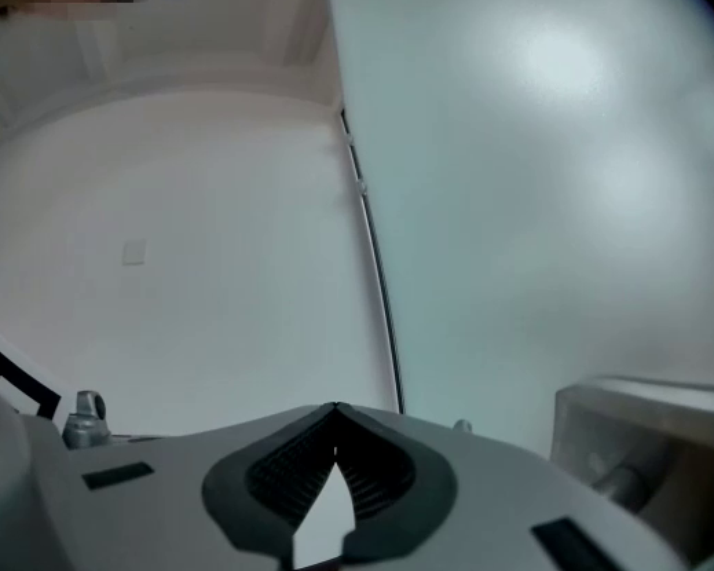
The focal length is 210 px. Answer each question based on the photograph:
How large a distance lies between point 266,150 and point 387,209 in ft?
2.034

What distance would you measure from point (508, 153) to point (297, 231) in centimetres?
71.5

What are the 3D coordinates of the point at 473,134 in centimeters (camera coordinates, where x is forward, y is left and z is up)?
(45.2, -31.1, 39.9)

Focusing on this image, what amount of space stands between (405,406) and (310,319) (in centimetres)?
50.5

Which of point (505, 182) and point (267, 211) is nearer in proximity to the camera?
point (505, 182)

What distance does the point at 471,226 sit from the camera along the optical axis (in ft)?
1.651

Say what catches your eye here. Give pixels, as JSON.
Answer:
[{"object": "handle", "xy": [669, 421]}]

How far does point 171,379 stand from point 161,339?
13.0 cm

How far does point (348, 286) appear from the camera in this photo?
0.836 metres

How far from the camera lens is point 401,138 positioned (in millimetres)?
695

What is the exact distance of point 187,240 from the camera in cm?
58.2

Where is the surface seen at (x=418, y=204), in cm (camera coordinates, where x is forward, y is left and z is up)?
(65.9, -20.6, 26.8)

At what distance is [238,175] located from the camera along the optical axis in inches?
28.66

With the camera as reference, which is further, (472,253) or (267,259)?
(267,259)

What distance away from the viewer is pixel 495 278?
45.2 centimetres

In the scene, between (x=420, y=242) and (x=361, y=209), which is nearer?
(x=420, y=242)

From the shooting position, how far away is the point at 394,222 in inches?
30.50

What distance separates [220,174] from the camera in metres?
0.692
